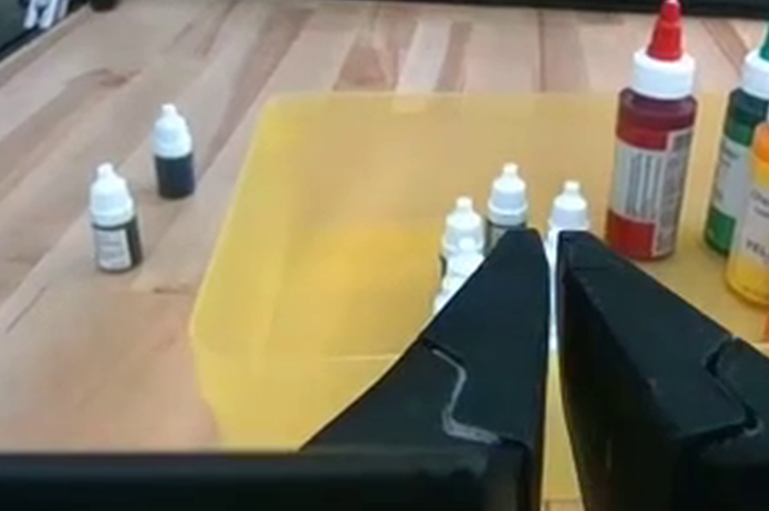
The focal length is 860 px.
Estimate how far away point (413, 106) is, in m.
0.40
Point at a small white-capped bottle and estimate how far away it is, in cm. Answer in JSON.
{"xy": [116, 245], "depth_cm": 37.1}
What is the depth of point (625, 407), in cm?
7.7
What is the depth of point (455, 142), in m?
0.40
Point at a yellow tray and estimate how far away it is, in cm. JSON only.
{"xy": [311, 315], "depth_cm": 35.5}
